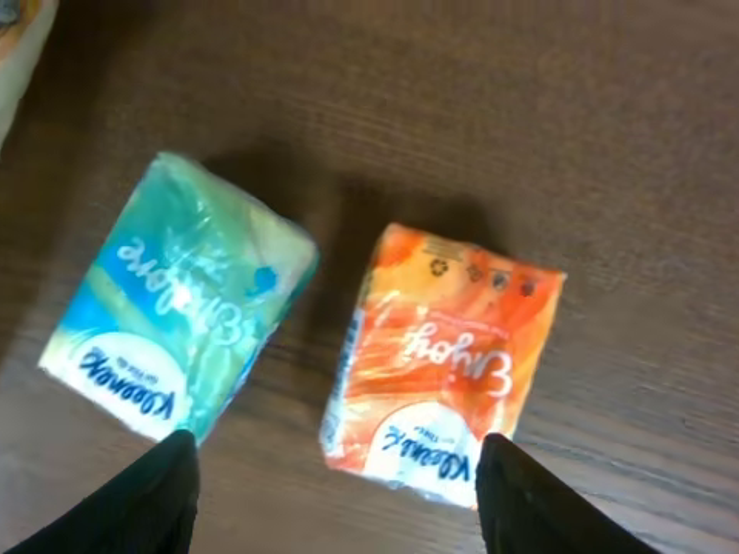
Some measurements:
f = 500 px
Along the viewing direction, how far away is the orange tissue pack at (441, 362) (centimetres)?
~14 cm
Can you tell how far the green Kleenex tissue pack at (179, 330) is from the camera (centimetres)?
~14 cm
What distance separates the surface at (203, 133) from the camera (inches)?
~6 in
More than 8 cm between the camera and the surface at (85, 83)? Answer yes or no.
yes
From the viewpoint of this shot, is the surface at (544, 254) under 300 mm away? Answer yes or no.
yes
